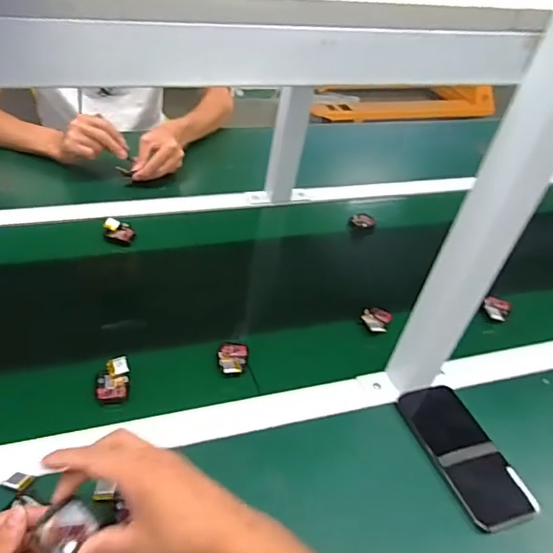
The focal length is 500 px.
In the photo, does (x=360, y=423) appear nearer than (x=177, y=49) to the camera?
No

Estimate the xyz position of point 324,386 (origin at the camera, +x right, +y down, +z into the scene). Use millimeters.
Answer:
(55, 134, 616)

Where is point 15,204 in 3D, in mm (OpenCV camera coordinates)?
(-459, -127, 820)

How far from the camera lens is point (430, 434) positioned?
571 millimetres

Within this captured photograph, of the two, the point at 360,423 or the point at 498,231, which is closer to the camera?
the point at 498,231

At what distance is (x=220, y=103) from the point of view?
102.9cm

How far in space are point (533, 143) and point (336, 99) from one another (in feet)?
8.008

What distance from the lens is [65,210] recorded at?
0.740 metres

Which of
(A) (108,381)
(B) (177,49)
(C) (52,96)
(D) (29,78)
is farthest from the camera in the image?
(C) (52,96)

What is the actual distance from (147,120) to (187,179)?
192 millimetres

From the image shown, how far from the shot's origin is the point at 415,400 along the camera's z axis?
1.971 ft

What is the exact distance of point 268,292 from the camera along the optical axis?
3.648 ft

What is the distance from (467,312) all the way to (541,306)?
1.128 ft

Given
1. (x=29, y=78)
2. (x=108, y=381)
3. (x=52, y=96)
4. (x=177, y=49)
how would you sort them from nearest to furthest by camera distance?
(x=29, y=78)
(x=177, y=49)
(x=108, y=381)
(x=52, y=96)

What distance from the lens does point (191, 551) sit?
33.7cm

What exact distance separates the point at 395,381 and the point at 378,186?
0.420m

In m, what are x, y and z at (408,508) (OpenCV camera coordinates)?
(0.128, 0.230, 0.515)

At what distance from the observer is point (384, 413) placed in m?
0.584

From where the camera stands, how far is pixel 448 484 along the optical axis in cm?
52.8

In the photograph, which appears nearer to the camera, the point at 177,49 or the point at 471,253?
the point at 177,49

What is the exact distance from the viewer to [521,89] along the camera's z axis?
418 mm

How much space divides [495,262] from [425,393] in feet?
0.620

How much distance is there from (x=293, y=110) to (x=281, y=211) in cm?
21.4
